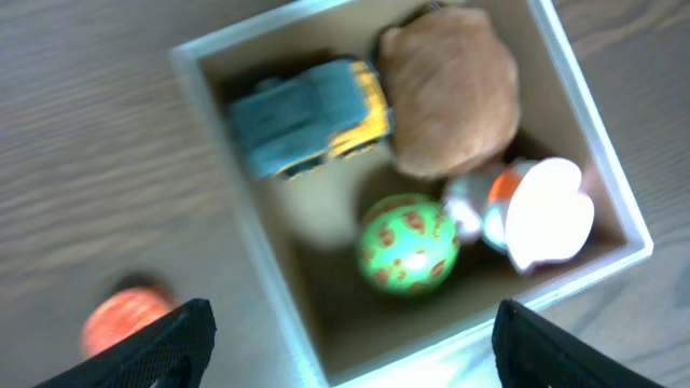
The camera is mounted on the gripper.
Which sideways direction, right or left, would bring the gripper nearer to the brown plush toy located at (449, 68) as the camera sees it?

Right

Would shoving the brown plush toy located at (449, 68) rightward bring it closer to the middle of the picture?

No

